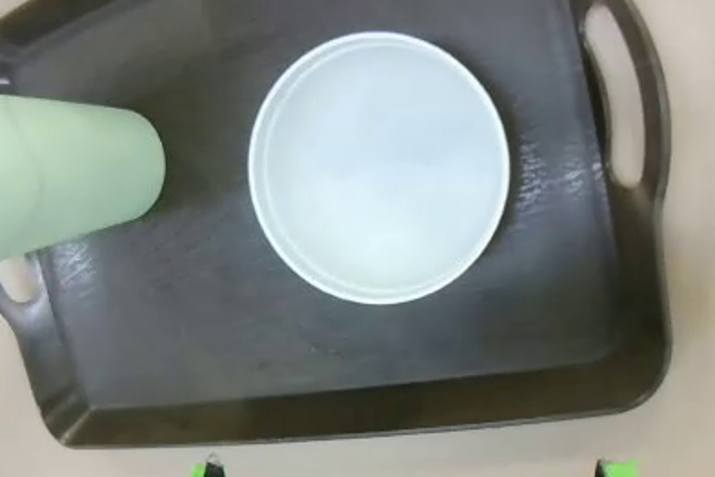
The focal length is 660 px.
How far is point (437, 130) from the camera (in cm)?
29.8
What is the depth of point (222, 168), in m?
0.348
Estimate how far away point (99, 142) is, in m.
0.300
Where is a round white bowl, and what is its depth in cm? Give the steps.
Pixel: (381, 170)
Edge pixels: (378, 33), (378, 303)
Size in pixels = 303 − 33 = 270 px
True size ≈ 11.7 cm
Depth = focal length × true size / size in pixels = 660 × 11.7 / 270 = 28.6 cm
